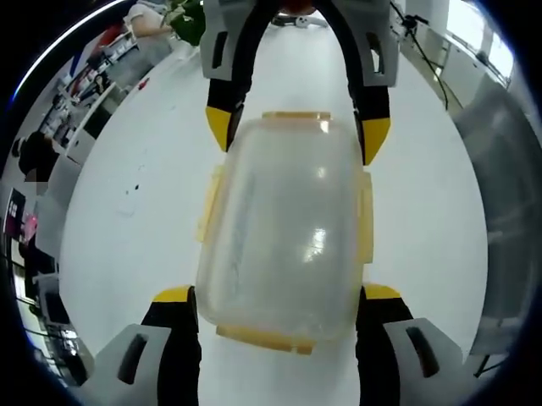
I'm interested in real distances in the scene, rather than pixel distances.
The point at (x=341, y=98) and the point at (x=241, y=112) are 20.2 centimeters apart.
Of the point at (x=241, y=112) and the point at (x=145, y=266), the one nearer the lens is the point at (x=241, y=112).
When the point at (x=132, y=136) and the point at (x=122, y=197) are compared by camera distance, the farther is the point at (x=132, y=136).
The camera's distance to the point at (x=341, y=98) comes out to 24.3 centimeters.
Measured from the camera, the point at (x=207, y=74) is 9.2 centimeters away.
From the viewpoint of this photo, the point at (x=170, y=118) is 30.9 centimeters away.
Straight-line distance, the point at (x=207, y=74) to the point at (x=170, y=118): 29.8 centimeters.
